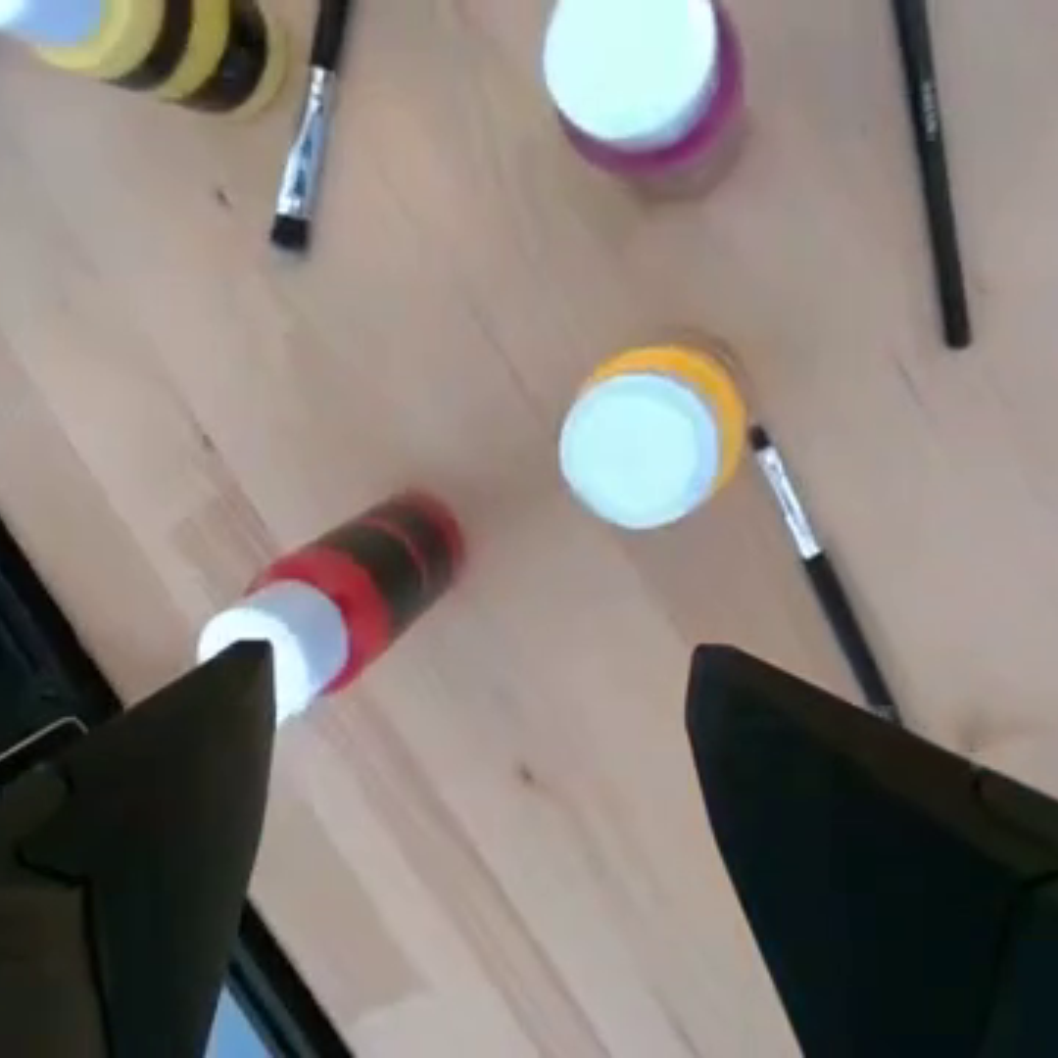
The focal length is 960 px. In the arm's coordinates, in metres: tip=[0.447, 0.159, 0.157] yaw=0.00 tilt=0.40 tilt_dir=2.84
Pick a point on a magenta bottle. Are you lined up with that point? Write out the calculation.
Magenta bottle: pixel (645, 57)
Where the gripper would land: (672, 456)
Gap right in the image ≈ 0.003 m
Gap up in the image ≈ 0.079 m
Image right, in the arm's axes = (cos(yaw), sin(yaw)) = (cos(0.00), sin(0.00)) = (1.000, 0.000)
Image up, in the arm's axes = (-sin(yaw), cos(yaw)) = (0.000, 1.000)
Move = gap right * image right + gap up * image up = 0.003 * (1.000, 0.000) + 0.079 * (0.000, 1.000) = (0.003, 0.079) m
Target = tip + move = (0.447, 0.159) + (0.003, 0.079) = (0.450, 0.238) m
Distance to move = sqrt(0.003^2 + 0.079^2) = 0.079 m
Lined up (within 0.02 m)? 0.079 >= 0.02, so no
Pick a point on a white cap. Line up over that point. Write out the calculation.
White cap: pixel (283, 615)
Where the gripper would land: (672, 456)
Gap right in the image ≈ -0.066 m
Gap up in the image ≈ -0.022 m
Image right, in the arm's axes = (cos(yaw), sin(yaw)) = (cos(0.00), sin(0.00)) = (1.000, 0.000)
Image up, in the arm's axes = (-sin(yaw), cos(yaw)) = (0.000, 1.000)
Move = gap right * image right + gap up * image up = -0.066 * (1.000, 0.000) + (-0.022) * (0.000, 1.000) = (-0.066, -0.022) m
Target = tip + move = (0.447, 0.159) + (-0.066, -0.022) = (0.381, 0.137) m
Distance to move = sqrt((-0.066)^2 + (-0.022)^2) = 0.070 m
Lined up to begin with (within 0.02 m)? 0.070 >= 0.02, so no
